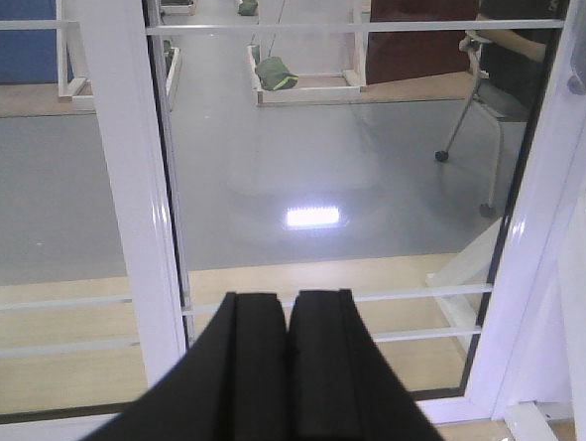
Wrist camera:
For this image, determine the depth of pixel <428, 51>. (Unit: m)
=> I'd estimate 0.663 metres.
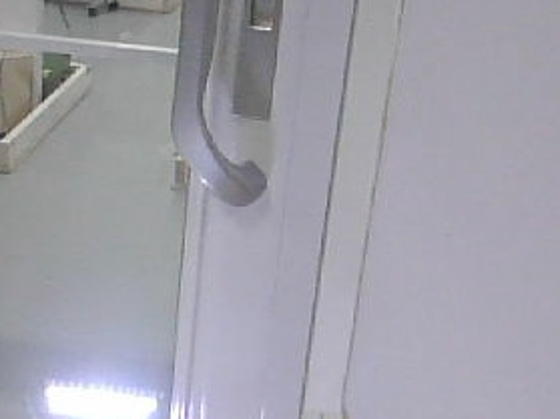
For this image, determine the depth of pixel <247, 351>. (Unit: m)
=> I'd estimate 0.762 metres.
